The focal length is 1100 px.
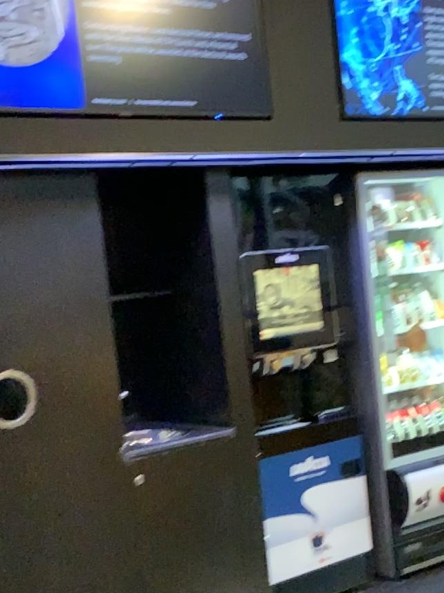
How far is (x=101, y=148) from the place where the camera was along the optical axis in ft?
12.0

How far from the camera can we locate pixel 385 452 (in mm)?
4875

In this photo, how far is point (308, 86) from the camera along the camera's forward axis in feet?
13.7

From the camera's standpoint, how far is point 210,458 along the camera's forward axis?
13.5ft

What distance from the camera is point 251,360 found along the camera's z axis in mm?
4310

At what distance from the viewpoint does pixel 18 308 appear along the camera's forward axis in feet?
12.1

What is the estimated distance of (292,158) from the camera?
13.6 ft

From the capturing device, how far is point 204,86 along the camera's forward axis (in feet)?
12.9
